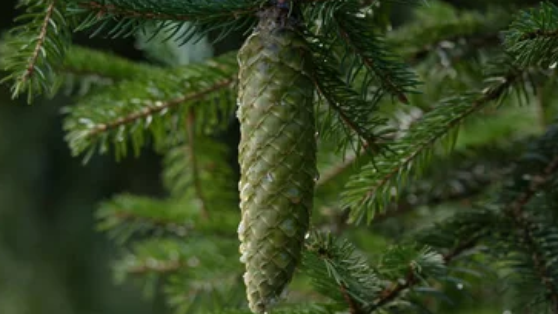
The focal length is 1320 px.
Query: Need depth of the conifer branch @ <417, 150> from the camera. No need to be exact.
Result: Roughly 23 in.
